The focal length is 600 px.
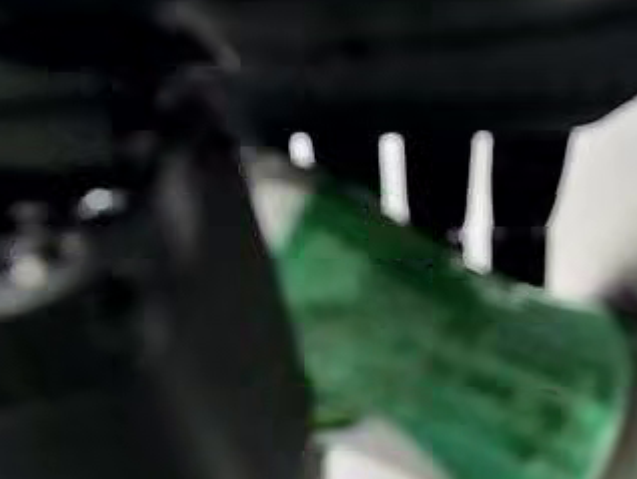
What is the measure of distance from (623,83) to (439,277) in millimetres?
55

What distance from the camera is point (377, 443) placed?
10.3 cm

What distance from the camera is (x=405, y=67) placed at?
6.0 cm

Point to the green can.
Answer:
(453, 369)

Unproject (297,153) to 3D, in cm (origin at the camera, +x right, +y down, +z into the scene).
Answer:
(-0.4, -1.7, 12.0)

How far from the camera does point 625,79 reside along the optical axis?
0.192 ft

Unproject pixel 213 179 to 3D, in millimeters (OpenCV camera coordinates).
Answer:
(-11, -6, 66)

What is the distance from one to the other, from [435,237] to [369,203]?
0.053ft

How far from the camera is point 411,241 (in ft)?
0.366

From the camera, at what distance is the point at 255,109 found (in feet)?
0.242

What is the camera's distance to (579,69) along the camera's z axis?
57 mm

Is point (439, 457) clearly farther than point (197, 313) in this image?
Yes

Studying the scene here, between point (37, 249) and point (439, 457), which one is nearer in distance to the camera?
point (37, 249)

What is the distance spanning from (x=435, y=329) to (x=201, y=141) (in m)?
0.057

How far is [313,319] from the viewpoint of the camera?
0.335 ft

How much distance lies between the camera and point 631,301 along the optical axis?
121 millimetres

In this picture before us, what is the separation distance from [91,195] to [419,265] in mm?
62

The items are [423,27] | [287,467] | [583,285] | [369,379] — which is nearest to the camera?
[423,27]
